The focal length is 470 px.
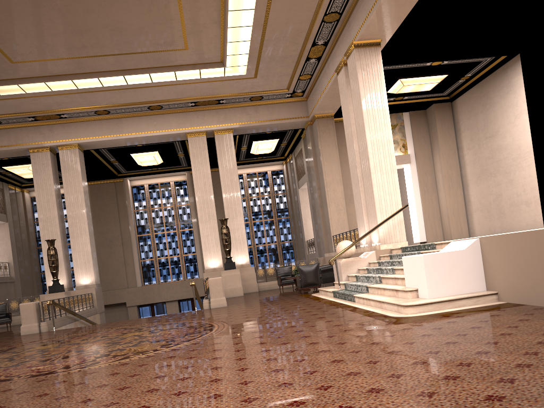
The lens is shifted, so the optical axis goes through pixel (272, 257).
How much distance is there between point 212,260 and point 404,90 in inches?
362

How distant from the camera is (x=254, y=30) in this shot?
1266cm

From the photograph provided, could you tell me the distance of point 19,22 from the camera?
36.4ft

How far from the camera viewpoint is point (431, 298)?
276 inches

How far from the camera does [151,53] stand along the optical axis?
532 inches

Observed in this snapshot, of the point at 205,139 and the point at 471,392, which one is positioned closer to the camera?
the point at 471,392

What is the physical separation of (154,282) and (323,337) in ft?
66.4

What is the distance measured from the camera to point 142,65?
14125 mm

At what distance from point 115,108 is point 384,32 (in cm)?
980

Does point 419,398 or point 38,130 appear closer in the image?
point 419,398

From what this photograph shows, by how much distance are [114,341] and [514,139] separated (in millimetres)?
13622

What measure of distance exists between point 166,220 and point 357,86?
15.2m

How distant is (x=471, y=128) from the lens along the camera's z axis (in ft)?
56.9

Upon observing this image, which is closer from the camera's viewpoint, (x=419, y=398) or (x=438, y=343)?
(x=419, y=398)

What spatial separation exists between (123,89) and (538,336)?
48.3ft

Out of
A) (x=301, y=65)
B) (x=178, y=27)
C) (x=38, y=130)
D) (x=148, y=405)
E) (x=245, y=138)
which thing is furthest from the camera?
(x=245, y=138)

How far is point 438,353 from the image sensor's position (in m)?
4.15

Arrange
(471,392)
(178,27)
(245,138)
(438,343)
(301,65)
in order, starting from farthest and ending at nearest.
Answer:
(245,138) → (301,65) → (178,27) → (438,343) → (471,392)

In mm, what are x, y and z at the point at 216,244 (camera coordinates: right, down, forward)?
(-2125, -501, 17914)

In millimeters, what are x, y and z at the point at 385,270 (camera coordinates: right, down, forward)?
(2411, 264, 9951)

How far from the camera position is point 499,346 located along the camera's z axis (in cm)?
411

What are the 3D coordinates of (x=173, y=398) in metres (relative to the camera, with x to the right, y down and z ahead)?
(-0.80, 1.15, 3.81)

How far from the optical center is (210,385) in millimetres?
4090
